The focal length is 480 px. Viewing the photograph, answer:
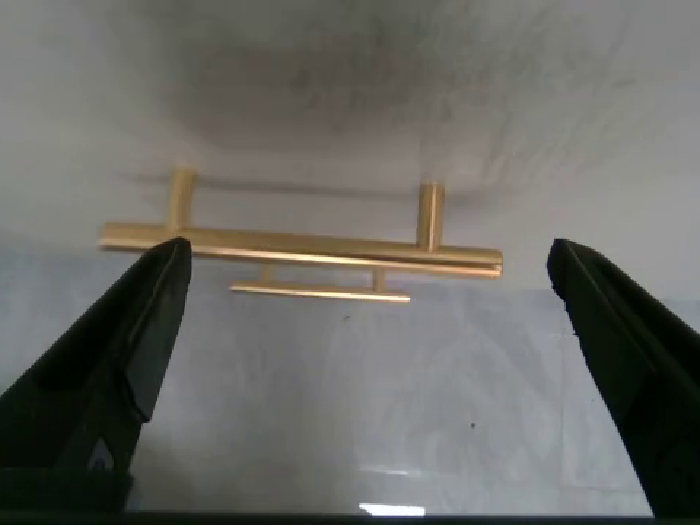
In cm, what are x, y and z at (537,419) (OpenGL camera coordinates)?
(23.8, -20.0, -61.1)

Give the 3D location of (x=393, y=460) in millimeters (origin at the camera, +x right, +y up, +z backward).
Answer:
(55, -253, -611)

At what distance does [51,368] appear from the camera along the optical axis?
77 mm

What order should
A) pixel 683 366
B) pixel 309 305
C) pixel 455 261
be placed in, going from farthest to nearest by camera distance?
pixel 309 305, pixel 455 261, pixel 683 366

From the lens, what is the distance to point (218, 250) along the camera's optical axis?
197 millimetres

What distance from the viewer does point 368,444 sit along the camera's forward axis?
60.9 cm

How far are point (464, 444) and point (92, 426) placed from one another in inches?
23.83

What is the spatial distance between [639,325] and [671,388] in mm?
14

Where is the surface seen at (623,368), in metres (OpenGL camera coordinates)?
(0.052, -0.020, -0.092)

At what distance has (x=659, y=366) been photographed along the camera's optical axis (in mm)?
82

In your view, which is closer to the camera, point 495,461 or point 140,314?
point 140,314

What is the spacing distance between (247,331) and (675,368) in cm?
55.9

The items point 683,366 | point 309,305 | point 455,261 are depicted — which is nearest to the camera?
point 683,366

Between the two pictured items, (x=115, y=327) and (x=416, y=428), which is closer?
(x=115, y=327)

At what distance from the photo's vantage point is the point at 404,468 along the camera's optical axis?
0.61 m

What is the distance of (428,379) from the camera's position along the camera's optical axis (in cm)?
60.9

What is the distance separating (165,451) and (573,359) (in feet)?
1.75

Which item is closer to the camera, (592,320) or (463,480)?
(592,320)

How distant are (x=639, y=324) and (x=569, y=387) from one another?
1.922 feet

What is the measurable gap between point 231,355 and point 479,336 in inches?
12.43

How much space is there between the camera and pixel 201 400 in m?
0.60

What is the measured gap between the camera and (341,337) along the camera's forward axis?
1.991ft

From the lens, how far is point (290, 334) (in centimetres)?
60.5
